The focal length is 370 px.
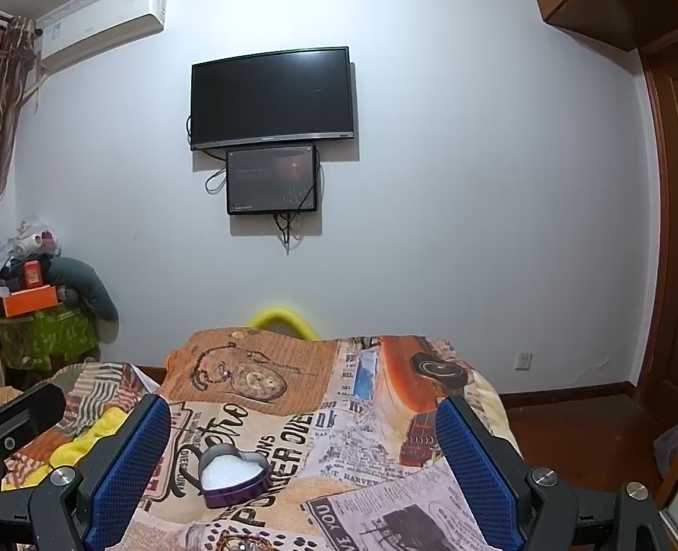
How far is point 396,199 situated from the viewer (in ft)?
5.165

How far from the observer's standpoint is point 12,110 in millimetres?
1398

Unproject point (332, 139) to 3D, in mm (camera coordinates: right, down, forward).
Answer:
(-20, -595, 1535)

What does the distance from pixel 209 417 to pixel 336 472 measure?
300 mm

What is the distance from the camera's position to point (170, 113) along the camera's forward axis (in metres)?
1.534

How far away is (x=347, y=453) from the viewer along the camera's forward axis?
497 mm

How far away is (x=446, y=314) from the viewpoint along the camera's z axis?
5.399 feet

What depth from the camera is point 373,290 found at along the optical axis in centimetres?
163.9

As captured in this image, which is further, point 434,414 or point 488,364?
point 488,364

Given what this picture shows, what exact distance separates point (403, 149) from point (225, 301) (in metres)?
1.073

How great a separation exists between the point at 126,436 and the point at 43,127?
7.969 ft

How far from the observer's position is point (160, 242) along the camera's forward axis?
1.627m

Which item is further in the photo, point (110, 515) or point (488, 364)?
point (488, 364)

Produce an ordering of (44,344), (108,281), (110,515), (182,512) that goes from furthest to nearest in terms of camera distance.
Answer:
(108,281)
(44,344)
(182,512)
(110,515)

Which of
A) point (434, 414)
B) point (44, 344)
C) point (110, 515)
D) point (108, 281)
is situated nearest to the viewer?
point (110, 515)

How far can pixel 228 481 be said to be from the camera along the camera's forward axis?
409 millimetres

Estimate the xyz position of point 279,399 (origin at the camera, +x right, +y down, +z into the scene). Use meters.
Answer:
(-0.126, 0.268, 0.753)

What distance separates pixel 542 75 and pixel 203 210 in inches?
71.96

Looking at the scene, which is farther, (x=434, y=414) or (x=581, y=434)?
(x=581, y=434)

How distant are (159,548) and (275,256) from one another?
4.623ft

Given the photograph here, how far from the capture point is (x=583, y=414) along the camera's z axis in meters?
1.560

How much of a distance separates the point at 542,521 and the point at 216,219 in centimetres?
169.3

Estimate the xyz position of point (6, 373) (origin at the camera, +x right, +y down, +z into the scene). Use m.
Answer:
(-1.721, 0.482, 1.268)
